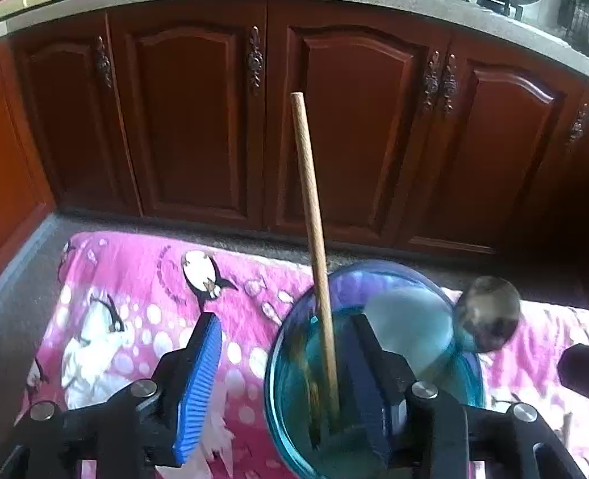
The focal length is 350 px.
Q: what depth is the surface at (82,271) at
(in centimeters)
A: It's roughly 30.1 cm from the lens.
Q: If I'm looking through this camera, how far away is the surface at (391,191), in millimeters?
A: The depth is 913 mm.
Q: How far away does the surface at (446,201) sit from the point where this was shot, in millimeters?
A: 906 mm or so.
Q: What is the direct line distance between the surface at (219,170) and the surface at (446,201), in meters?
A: Somewhere around 0.633 m.
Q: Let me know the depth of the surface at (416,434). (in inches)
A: 2.7 in, roughly.
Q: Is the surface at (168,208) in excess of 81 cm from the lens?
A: Yes
